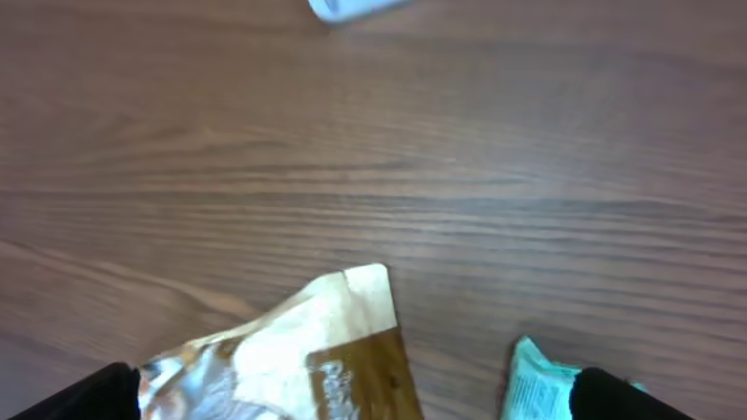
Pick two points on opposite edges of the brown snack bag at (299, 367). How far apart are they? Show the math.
Actual span ≈ 17.9 cm
Endpoints: (141, 367), (407, 367)
Span in the image = 407 − 141 = 266 px
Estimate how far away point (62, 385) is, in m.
0.334
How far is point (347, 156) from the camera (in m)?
0.305
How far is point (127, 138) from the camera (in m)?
0.345
